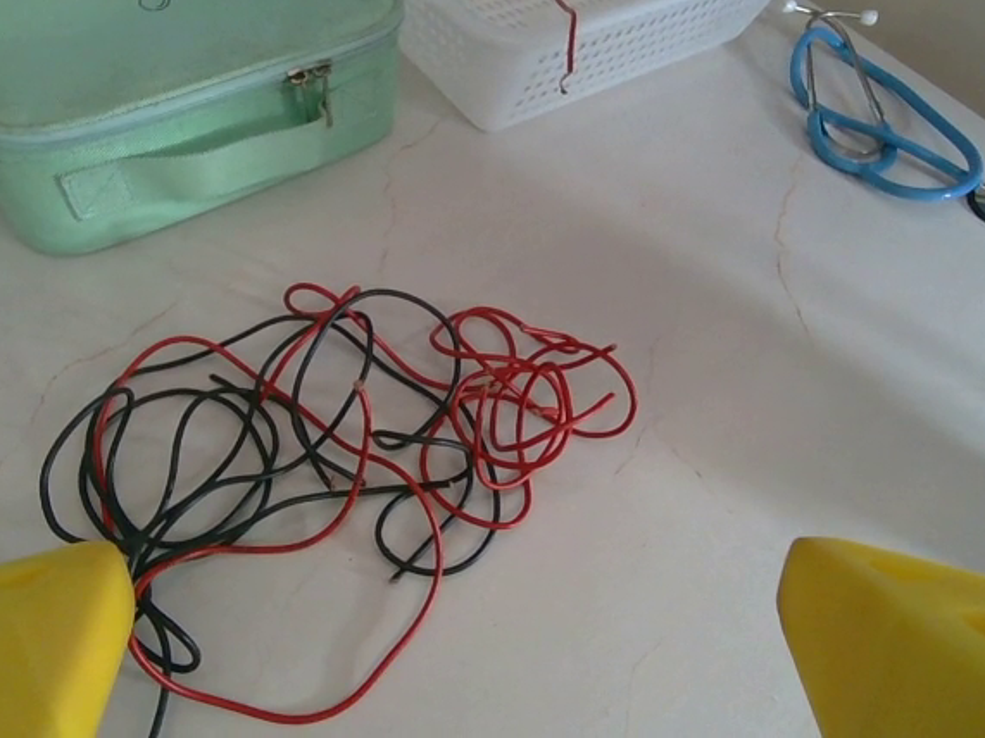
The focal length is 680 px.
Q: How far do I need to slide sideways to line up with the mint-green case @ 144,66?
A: Left by 0.159 m.
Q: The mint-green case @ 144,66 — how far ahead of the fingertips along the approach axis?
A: Roughly 0.303 m.
